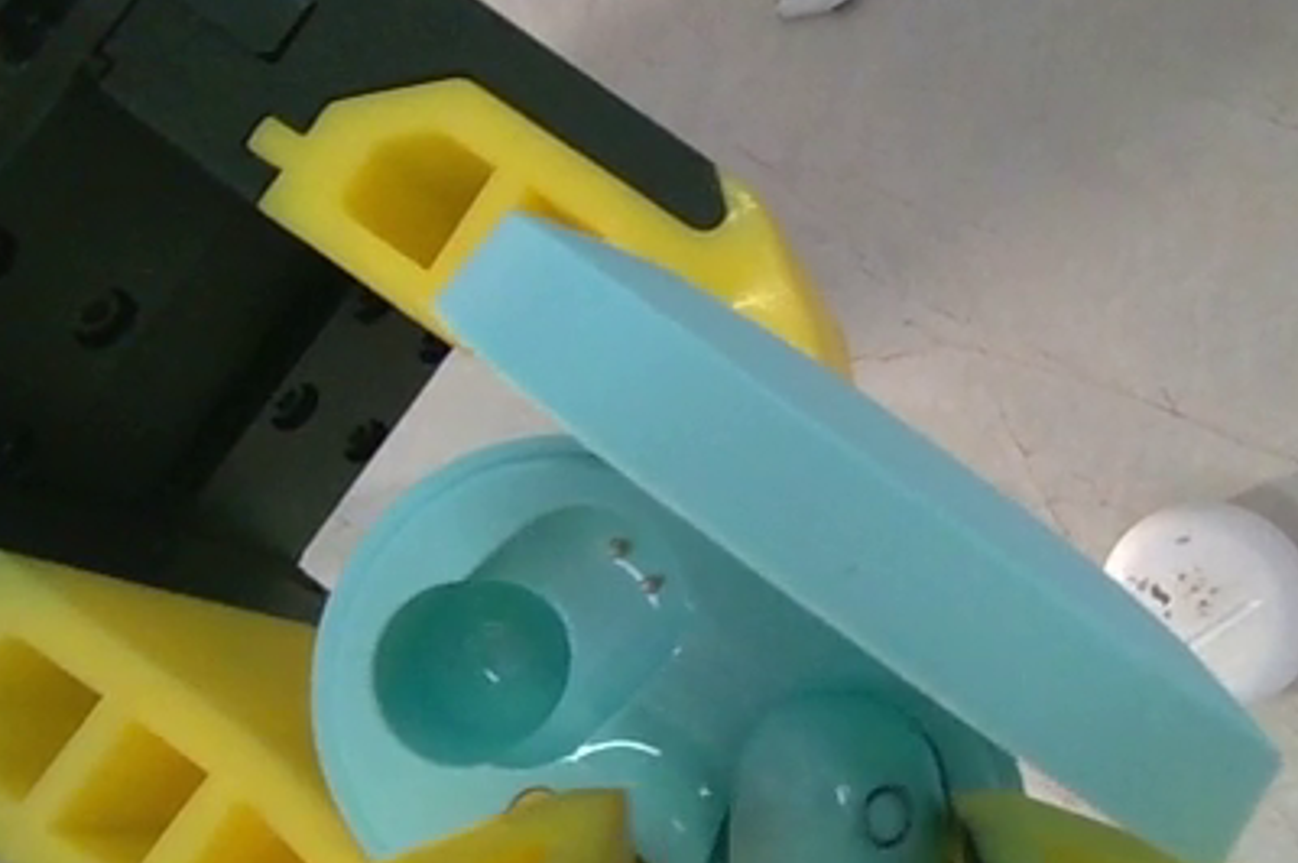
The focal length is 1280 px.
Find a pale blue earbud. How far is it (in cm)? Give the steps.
Position in the image: (835, 848)
Opposite edges: (728, 853), (942, 853)
Size in the image = 942 - 728 = 214 px
Real size: about 1.5 cm
Depth = focal length * real size / size in the image = 1280 * 1.5 / 214 = 9.0 cm
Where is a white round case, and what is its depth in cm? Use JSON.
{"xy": [1215, 595], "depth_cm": 29.3}
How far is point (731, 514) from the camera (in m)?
0.063
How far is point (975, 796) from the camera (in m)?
0.087
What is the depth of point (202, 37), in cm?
10.9
